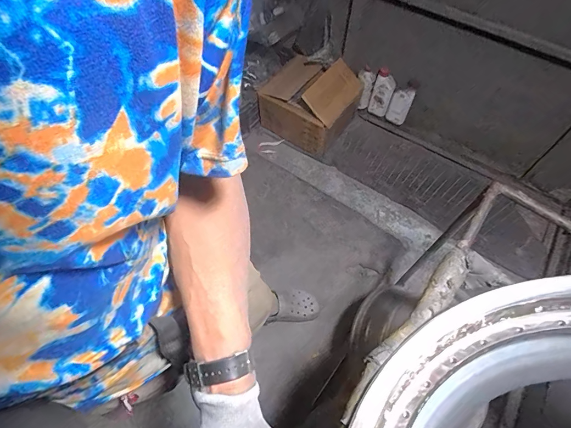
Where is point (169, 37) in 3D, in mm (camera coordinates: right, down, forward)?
(-56, -86, 169)

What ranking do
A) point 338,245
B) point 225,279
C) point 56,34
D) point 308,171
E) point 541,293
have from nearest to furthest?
1. point 56,34
2. point 225,279
3. point 541,293
4. point 338,245
5. point 308,171

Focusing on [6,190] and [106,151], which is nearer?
[6,190]

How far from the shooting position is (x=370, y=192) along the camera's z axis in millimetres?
1565

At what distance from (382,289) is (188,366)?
2.736 ft

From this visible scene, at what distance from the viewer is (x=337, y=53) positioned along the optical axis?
1.56 meters

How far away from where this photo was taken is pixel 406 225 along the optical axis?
1496 millimetres

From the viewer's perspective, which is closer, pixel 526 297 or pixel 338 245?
pixel 526 297

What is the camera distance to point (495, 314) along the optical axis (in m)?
0.47

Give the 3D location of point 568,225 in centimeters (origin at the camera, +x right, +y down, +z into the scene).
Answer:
(51.2, 2.1, 60.3)

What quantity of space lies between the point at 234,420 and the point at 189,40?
12.13 inches

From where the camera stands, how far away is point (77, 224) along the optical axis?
190 millimetres

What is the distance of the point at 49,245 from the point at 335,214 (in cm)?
137.3

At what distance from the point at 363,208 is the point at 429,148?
0.50 meters

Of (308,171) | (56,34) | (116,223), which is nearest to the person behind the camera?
(56,34)

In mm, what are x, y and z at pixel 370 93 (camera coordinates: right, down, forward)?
(421, -593, 1677)

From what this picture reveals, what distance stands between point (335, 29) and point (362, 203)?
30.30 inches

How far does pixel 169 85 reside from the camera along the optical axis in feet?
0.61

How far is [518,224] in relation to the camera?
151.0 cm

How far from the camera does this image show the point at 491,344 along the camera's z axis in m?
0.46

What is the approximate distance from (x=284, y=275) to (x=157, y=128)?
1140 mm

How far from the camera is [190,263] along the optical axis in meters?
0.34
